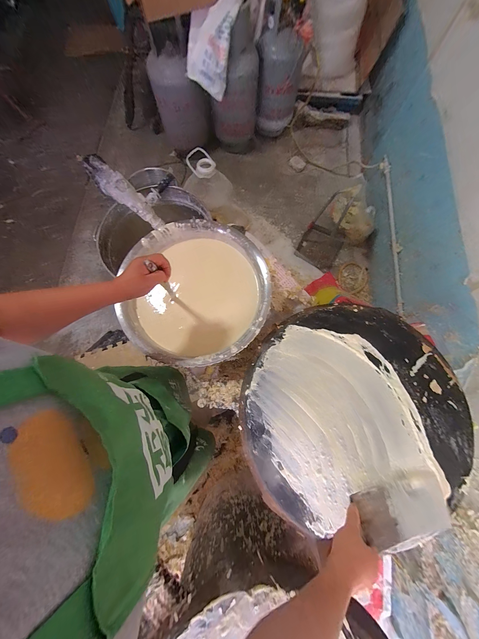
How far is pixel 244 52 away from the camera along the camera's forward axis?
1317 mm

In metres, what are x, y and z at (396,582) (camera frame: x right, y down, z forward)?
(0.743, 1.243, 1.020)

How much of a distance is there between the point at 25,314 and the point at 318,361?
64.1cm

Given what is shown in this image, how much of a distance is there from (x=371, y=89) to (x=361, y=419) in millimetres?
2591

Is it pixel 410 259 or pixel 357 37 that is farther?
pixel 357 37

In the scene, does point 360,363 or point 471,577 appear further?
point 471,577

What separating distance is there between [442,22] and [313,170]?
2.749ft

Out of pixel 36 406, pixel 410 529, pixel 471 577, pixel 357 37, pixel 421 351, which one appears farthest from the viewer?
pixel 357 37

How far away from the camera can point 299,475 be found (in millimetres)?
556

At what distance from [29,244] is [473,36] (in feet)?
8.985

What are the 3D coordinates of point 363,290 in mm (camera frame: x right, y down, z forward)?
(843, -199, 1468)

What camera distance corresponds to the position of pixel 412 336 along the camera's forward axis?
0.652 m

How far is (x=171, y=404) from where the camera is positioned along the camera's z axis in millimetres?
541

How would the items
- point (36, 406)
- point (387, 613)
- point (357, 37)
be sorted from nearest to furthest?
point (36, 406) < point (387, 613) < point (357, 37)

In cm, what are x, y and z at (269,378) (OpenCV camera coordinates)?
(8.7, 16.8, 61.3)

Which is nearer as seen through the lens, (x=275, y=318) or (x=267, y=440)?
(x=267, y=440)

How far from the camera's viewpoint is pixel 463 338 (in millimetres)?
821

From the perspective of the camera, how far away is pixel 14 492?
0.152m

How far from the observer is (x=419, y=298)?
3.454 feet

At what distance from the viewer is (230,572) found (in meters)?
0.543

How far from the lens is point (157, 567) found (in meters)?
0.584

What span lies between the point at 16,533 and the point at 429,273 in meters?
1.395

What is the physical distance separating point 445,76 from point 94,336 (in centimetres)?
240.3
